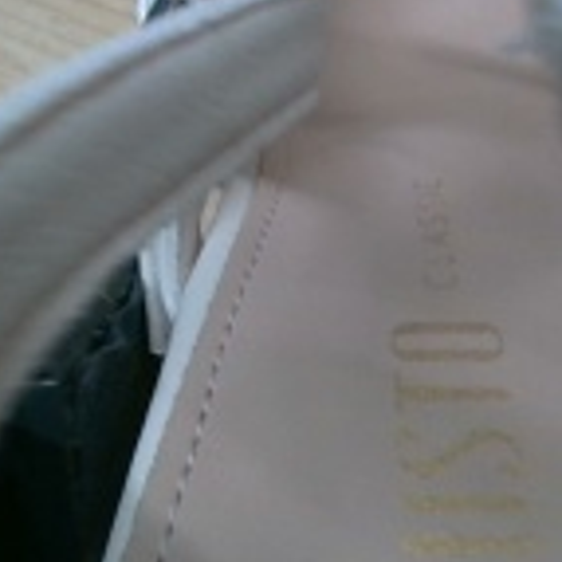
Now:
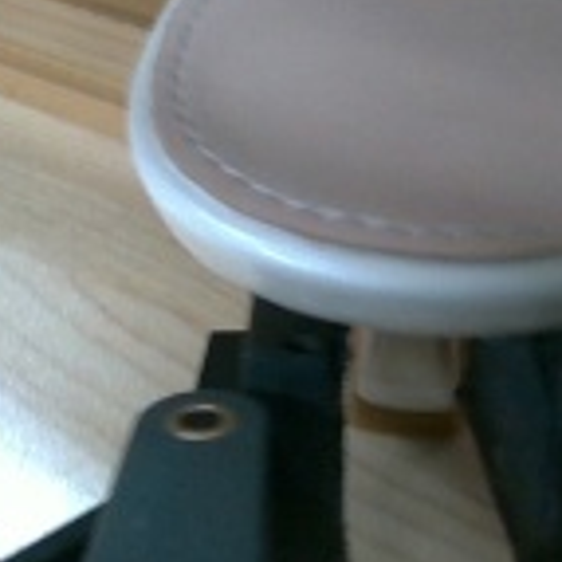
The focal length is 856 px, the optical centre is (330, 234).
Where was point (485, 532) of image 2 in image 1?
out of view
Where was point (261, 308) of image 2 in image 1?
out of view
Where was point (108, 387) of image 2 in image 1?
out of view
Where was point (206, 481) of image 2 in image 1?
on the gripper
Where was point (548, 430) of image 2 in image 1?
out of view
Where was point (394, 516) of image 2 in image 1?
out of view
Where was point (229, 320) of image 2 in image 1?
out of view
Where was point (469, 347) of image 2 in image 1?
out of view
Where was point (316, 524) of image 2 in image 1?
out of view
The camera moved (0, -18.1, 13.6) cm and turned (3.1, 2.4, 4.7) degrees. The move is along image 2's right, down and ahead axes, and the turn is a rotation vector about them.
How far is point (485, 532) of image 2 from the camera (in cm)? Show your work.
Match in image 1: out of view, so can't triangulate
Depth ≈ 11.1 cm
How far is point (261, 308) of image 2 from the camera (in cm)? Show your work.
Match in image 1: out of view, so can't triangulate
Depth ≈ 8.5 cm
